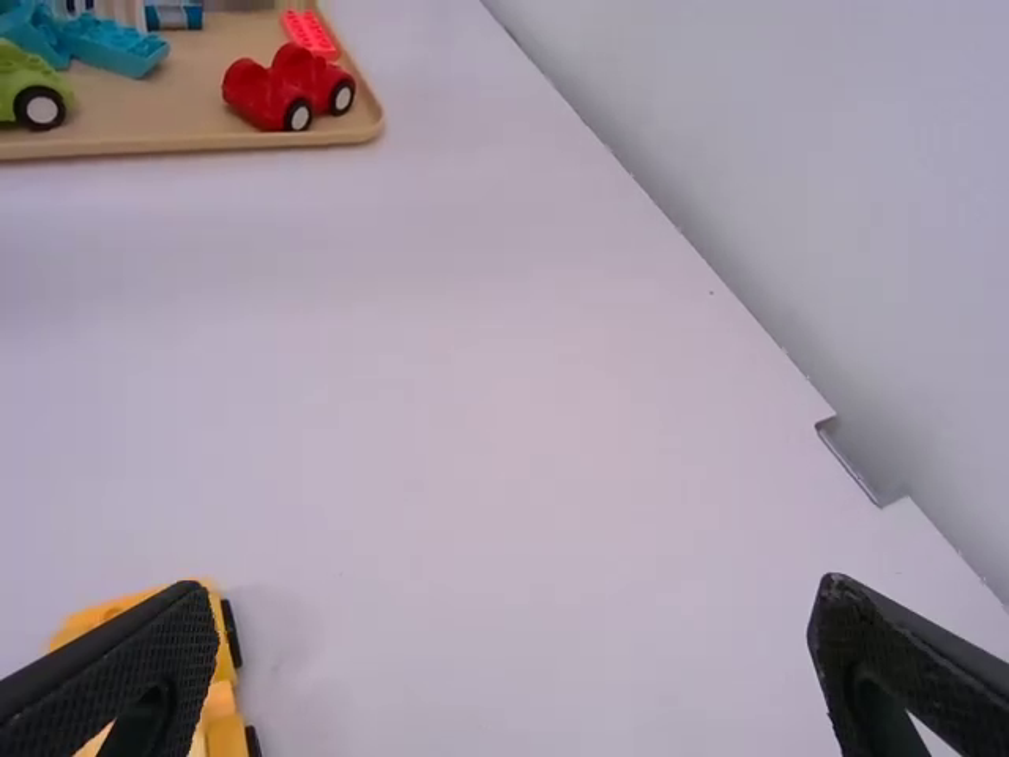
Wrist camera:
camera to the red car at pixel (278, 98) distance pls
43.6 cm
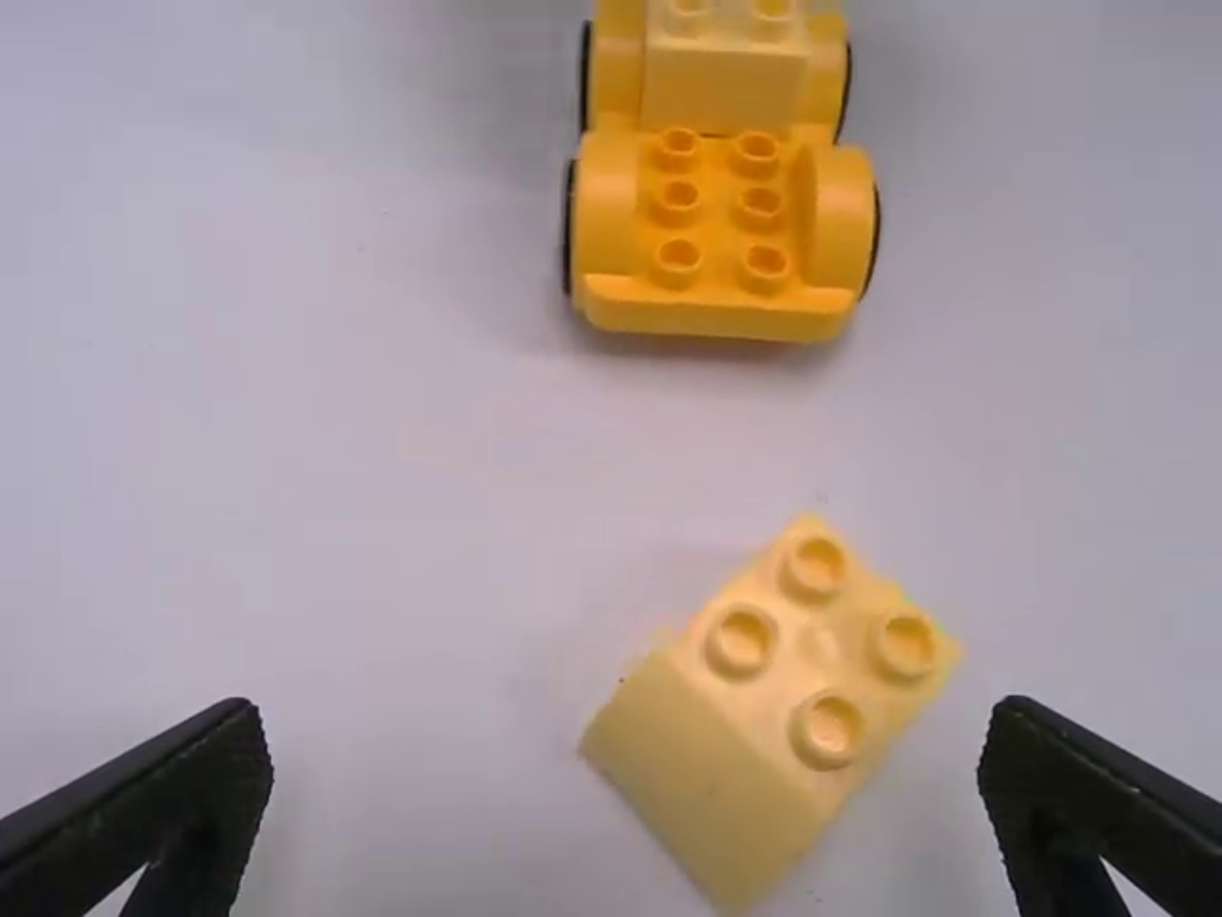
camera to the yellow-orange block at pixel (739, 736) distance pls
10.2 cm
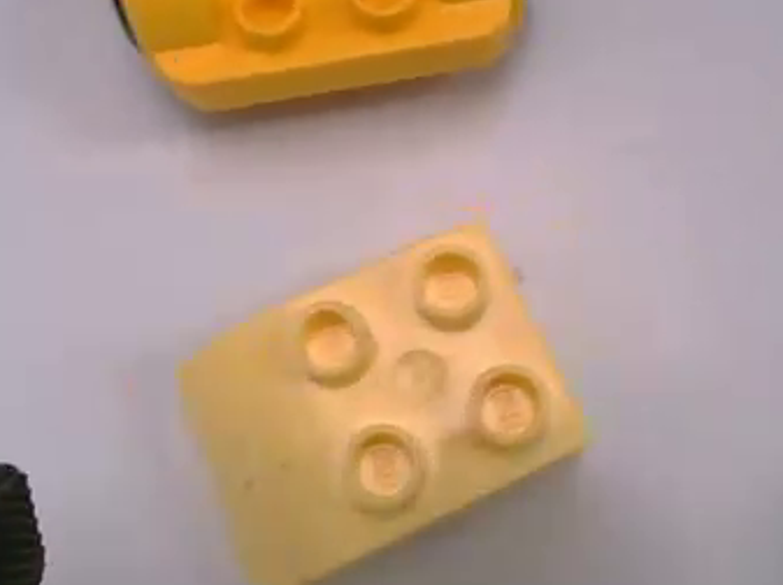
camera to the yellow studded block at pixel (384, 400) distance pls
11.2 cm
